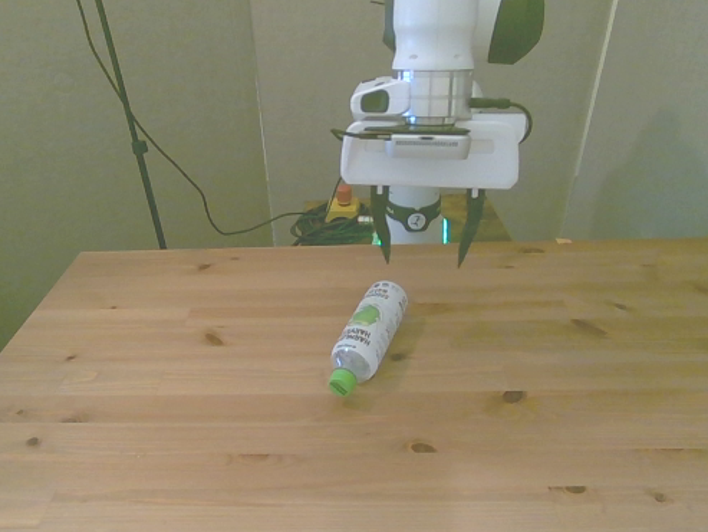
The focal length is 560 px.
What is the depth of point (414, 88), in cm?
56.2
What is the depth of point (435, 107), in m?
0.565
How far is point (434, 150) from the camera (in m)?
0.605
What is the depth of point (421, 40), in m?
0.547
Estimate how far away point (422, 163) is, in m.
0.613
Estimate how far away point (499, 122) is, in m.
0.580
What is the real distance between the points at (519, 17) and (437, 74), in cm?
13.0
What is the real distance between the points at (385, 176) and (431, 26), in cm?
15.8
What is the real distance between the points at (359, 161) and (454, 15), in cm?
17.4
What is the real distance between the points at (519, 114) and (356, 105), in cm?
17.0
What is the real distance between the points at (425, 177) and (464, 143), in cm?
5.4
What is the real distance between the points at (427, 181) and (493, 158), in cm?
7.3
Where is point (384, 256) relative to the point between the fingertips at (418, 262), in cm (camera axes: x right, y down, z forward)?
-4.2, -0.7, -0.5
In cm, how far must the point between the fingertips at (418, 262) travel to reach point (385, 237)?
5.2
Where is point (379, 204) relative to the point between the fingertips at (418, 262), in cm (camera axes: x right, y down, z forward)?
-4.9, -6.5, -2.8
